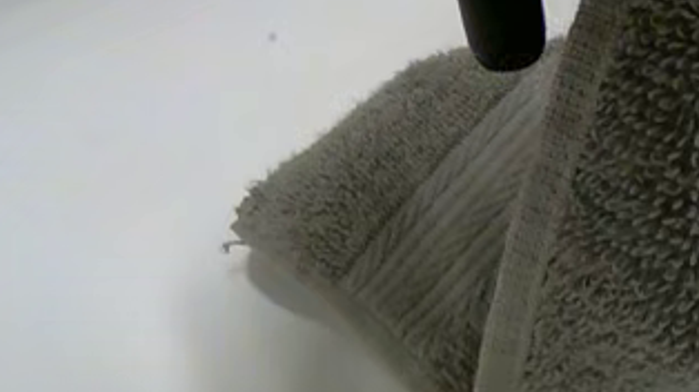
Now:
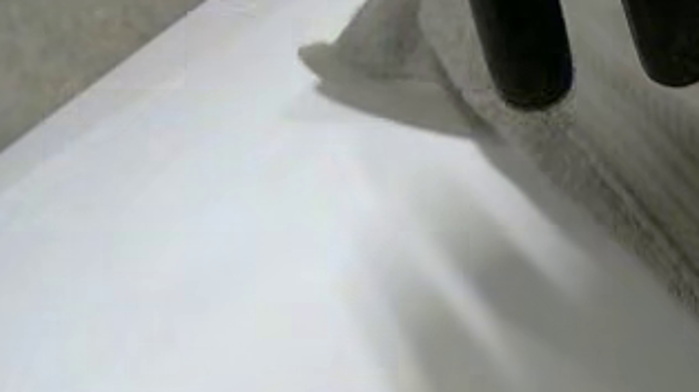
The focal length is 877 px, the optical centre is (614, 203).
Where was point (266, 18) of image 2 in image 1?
[9, 13]
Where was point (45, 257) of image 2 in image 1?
out of view
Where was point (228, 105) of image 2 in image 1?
out of view
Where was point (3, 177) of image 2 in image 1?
out of view
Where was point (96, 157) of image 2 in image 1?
out of view
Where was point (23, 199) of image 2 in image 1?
out of view
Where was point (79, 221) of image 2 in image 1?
out of view
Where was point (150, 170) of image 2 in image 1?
out of view
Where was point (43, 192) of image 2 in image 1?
out of view
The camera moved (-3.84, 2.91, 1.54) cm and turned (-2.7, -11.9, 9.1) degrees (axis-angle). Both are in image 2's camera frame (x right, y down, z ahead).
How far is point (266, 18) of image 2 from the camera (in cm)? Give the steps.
Same point in image 1: (9, 13)
Lens distortion: too large to triangulate
Estimated depth ≈ 55.0 cm
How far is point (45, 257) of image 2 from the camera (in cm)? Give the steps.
Same point in image 1: out of view, so can't triangulate
Estimated depth ≈ 43.8 cm
